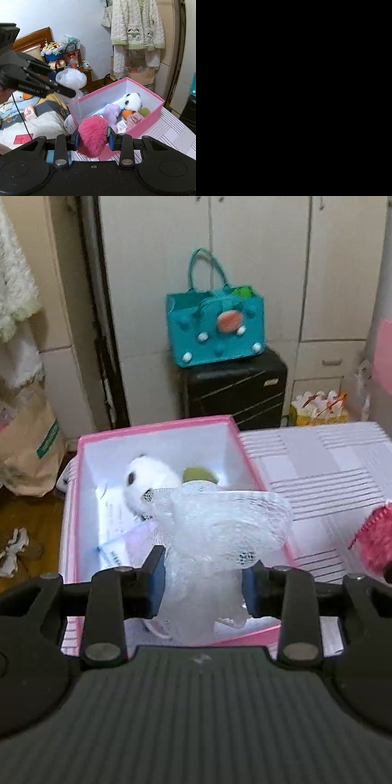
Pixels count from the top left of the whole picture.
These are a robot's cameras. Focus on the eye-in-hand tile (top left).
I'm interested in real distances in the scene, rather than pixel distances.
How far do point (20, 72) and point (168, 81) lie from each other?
143.1 cm

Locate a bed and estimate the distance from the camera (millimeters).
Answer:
(38, 117), 814 millimeters

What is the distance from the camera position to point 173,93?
40.74 inches

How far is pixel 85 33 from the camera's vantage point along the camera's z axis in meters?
1.273

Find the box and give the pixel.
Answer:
[145,125]

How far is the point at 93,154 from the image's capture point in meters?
0.108

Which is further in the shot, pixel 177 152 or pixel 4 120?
pixel 4 120

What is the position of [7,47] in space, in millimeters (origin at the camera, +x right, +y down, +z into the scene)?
(-164, -96, 140)

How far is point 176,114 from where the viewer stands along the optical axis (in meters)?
1.081

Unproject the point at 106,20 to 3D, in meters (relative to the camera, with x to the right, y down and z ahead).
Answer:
(0.111, -0.982, 1.181)

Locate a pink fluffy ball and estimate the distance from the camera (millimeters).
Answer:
(93, 135), 110 millimeters

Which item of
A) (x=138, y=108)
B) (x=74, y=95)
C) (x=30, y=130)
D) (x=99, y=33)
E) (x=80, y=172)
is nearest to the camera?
(x=80, y=172)

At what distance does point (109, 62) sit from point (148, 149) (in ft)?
5.567

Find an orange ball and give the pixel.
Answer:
(126,113)

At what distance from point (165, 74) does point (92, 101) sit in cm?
112.3

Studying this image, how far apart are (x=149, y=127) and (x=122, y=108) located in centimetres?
14.2

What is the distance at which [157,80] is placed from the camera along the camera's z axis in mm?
1294

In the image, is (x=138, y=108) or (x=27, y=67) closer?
(x=27, y=67)

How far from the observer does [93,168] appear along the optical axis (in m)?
0.050

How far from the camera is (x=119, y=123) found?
390 millimetres

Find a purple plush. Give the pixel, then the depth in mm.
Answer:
(112, 112), 397 mm

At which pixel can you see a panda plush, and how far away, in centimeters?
(132, 102), 42.7 centimeters

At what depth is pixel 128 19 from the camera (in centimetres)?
75.3
